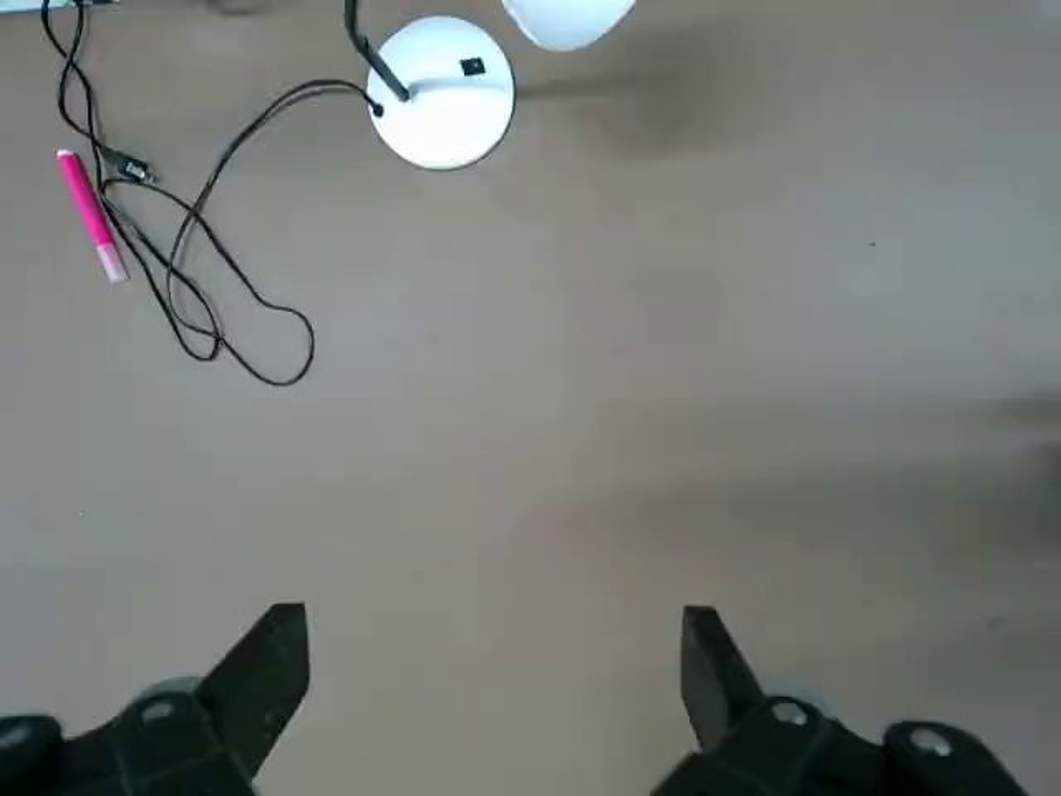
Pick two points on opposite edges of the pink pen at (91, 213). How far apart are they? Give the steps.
True size ≈ 13.3 cm
Edge pixels: (65, 151), (121, 281)
Size in pixels = sqrt((121 - 65)^2 + (281 - 151)^2) = 142 px
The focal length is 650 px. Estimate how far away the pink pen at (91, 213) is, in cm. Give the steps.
Depth = focal length * true size / size in pixels = 650 * 13.3 / 142 = 60.9 cm
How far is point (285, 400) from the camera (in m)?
0.643
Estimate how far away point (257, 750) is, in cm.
11.5
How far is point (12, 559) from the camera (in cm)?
66.4
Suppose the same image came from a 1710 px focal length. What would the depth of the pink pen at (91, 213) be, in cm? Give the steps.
Depth = focal length * true size / size in pixels = 1710 * 13.3 / 142 = 160.2 cm
